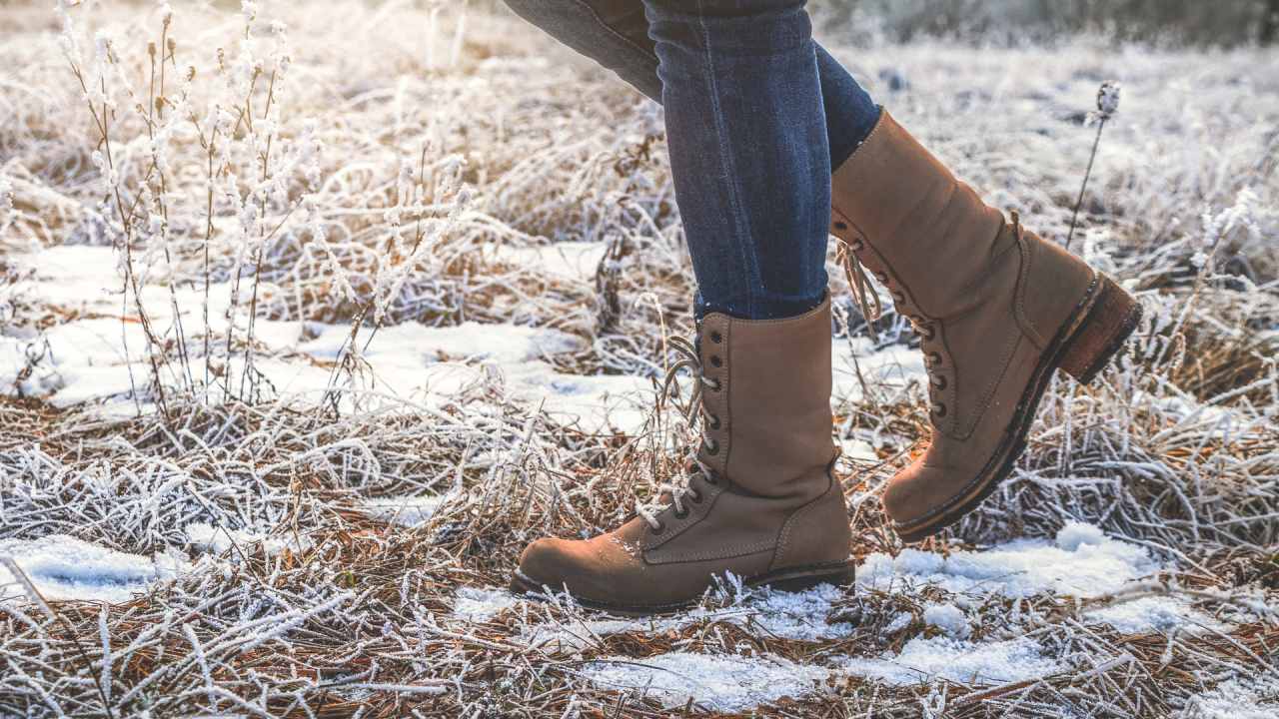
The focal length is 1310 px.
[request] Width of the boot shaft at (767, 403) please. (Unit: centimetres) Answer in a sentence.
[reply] My estimate is 9.8 cm.
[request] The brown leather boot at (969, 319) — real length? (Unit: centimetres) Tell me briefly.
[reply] Approximately 32.5 cm.
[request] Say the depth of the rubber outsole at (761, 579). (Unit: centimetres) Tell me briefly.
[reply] Roughly 108.1 cm from the viewpoint.
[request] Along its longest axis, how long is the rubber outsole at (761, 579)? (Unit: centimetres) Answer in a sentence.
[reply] That's around 28.4 cm.
